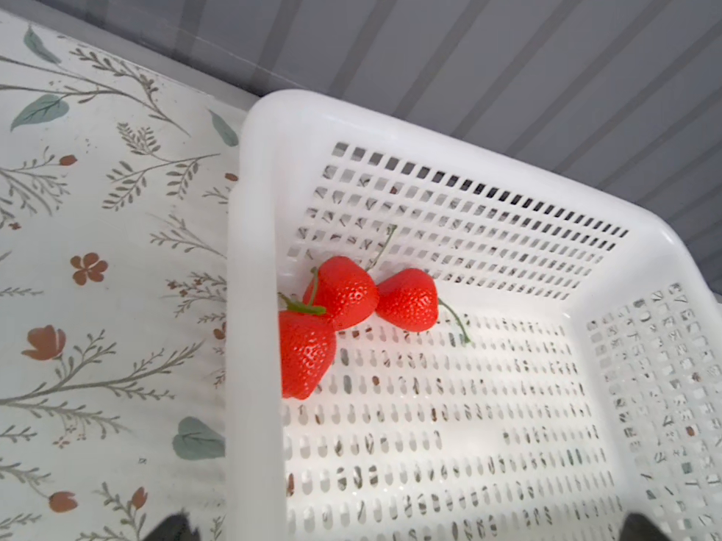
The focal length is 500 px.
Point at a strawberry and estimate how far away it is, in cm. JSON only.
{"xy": [342, 290], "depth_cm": 27.4}
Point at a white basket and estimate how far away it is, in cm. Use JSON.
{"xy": [430, 495], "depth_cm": 28.4}
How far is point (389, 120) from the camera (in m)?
0.255
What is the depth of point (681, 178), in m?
0.503
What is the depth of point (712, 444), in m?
0.326
